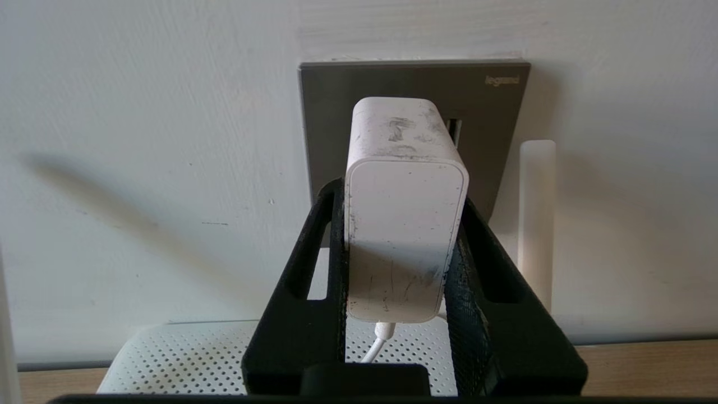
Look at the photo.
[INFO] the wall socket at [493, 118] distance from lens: 15.1 centimetres
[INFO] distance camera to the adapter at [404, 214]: 9.4 centimetres
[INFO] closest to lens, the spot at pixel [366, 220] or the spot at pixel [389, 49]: the spot at pixel [366, 220]
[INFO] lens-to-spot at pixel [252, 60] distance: 14.4 centimetres
